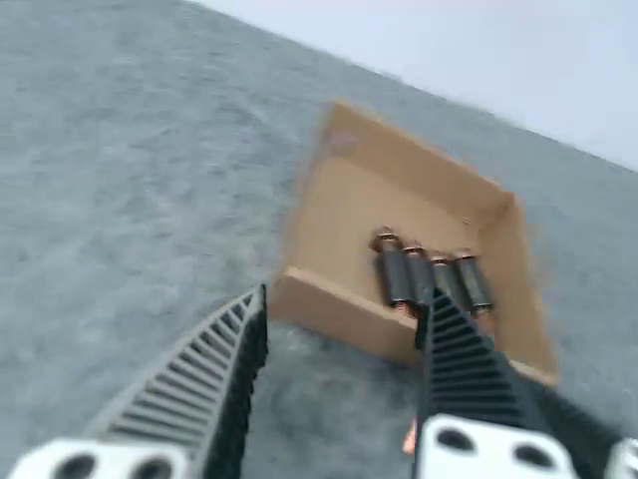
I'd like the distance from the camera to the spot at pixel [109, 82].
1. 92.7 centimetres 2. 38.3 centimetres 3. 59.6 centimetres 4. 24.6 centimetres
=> 4
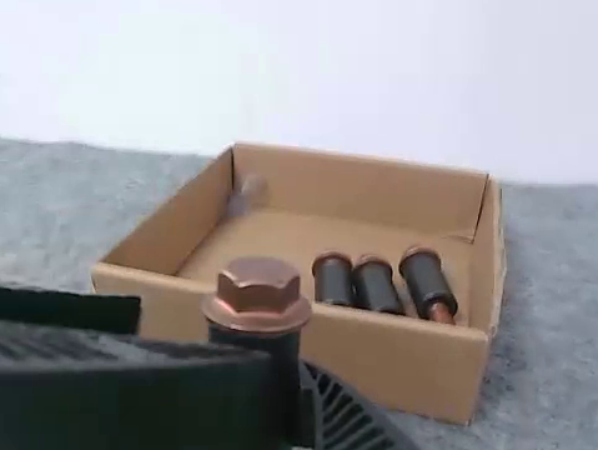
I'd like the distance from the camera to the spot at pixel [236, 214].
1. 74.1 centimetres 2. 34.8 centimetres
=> 2
